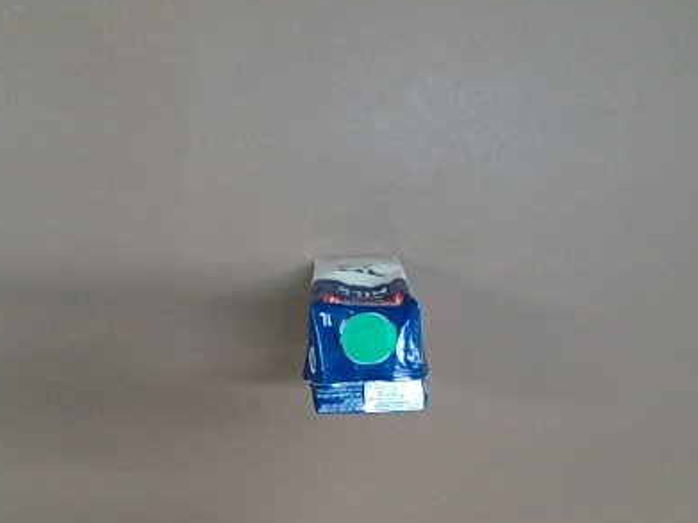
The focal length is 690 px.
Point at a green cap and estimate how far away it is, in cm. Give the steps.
Position in the image: (366, 332)
Edge pixels: (341, 342), (398, 334)
Span in the image = √((398 − 341)² + (342 − 334)²) = 58 px
Physical span ≈ 3.8 cm
Depth = focal length × physical span ÷ span in the image = 690 × 3.8 ÷ 58 = 45.2 cm
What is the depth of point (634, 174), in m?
0.610
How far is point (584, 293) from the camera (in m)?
0.630
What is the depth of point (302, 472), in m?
0.660
